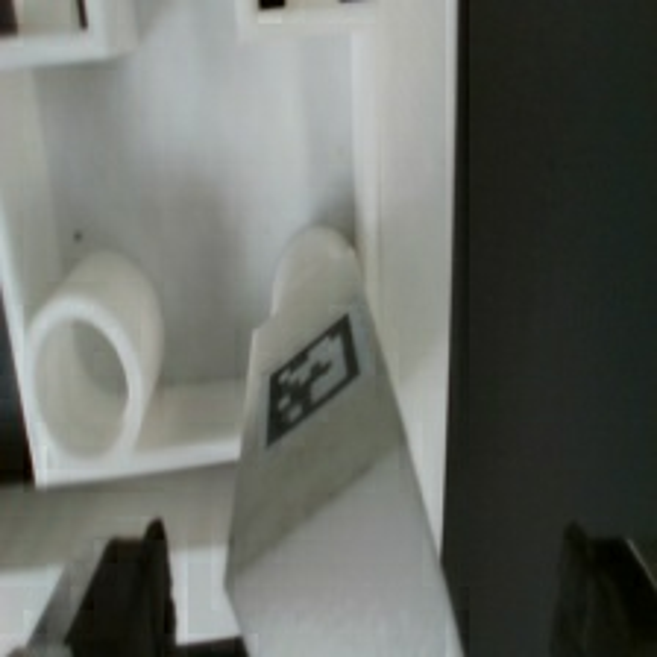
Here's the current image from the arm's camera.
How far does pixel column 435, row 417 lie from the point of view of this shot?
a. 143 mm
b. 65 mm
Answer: a
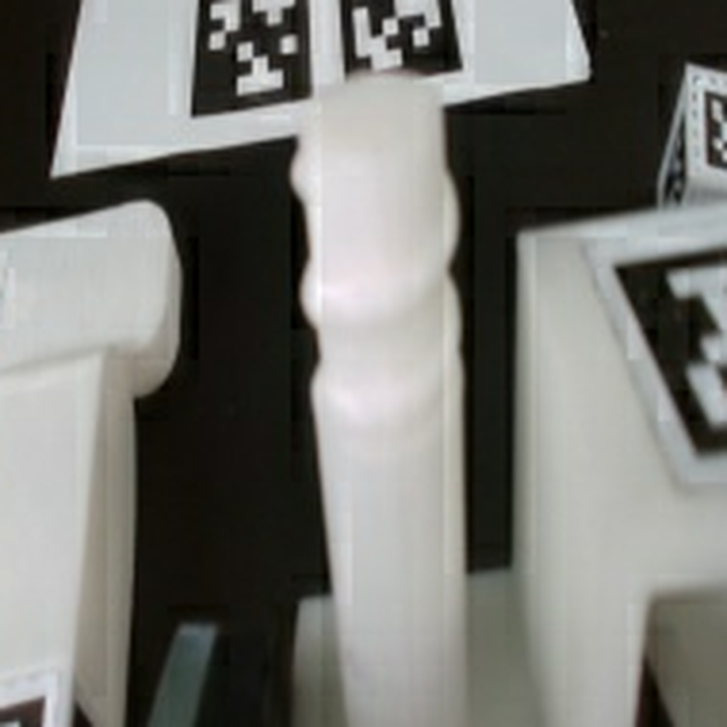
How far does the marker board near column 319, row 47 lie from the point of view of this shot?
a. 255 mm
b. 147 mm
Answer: a
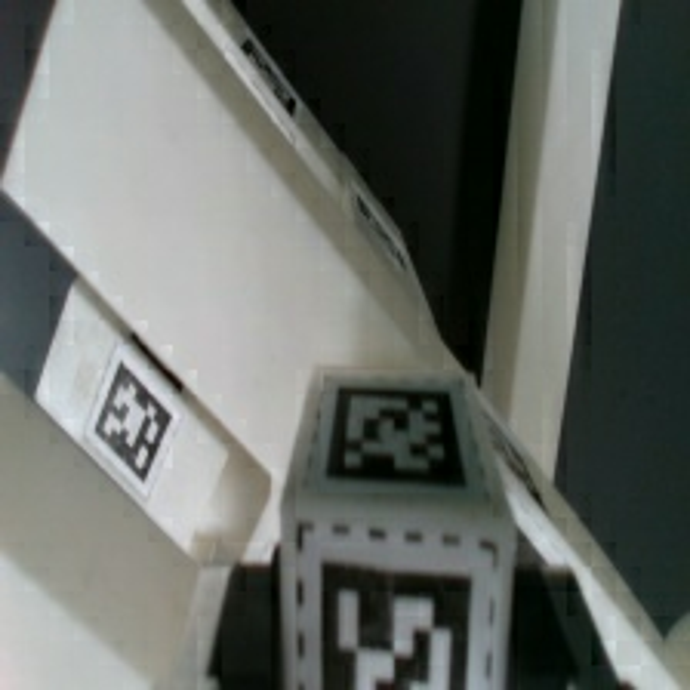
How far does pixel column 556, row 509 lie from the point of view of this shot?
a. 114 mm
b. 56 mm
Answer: a
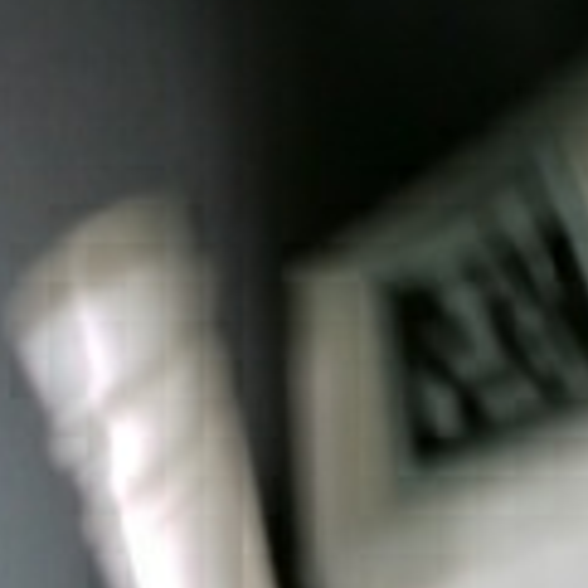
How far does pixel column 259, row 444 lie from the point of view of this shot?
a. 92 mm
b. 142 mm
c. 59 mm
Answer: a
